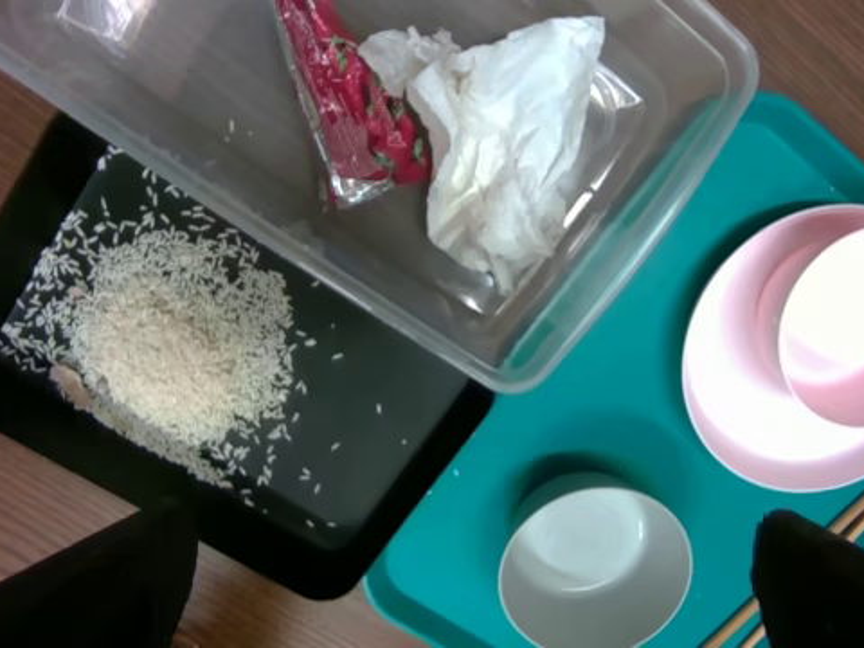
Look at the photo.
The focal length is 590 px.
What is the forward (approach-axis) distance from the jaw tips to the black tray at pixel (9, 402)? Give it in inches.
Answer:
8.6 in
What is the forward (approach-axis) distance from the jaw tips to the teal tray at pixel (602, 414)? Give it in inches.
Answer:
9.8 in
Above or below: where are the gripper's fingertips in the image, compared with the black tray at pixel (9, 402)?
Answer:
below
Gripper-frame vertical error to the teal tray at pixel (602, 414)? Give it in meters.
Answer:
0.150 m down
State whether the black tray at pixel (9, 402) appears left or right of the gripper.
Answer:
left
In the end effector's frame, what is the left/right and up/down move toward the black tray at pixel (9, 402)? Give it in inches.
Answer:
11.0 in to the left / 4.8 in down
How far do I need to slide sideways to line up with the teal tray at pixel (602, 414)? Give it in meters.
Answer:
0.082 m to the right
